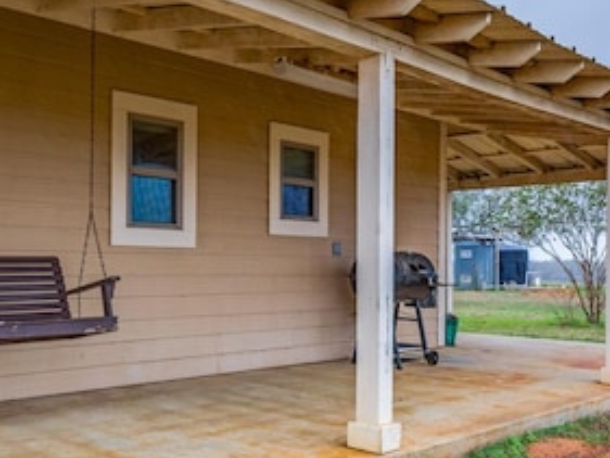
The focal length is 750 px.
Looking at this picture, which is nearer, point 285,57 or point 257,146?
point 285,57

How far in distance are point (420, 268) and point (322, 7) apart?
3.74 meters

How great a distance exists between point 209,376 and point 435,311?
11.3ft

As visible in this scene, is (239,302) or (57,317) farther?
(239,302)

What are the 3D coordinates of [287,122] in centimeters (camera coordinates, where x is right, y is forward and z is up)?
(-17, 656, 91)

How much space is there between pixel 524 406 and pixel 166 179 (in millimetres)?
2899

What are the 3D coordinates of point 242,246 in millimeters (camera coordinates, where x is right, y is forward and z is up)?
(-521, 6088, -141)

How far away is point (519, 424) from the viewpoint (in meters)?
4.73

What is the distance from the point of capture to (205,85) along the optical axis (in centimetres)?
580

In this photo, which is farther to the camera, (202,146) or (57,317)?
(202,146)

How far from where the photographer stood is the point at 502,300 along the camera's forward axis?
19.7m

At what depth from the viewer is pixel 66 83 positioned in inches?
189

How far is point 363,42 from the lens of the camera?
3933 millimetres

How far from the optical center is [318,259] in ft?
22.6

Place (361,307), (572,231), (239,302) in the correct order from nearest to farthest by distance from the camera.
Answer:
(361,307) → (239,302) → (572,231)

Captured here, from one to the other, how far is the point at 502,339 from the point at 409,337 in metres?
1.99

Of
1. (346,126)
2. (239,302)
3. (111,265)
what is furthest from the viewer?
(346,126)

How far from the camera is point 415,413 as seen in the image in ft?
15.7

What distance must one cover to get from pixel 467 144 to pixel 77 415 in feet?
21.5

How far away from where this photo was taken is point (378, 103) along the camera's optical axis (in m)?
4.00

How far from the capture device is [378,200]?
3922 mm

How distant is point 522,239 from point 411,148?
8050mm

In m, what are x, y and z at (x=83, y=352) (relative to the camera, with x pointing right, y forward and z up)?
(-1.48, 4.83, -0.83)
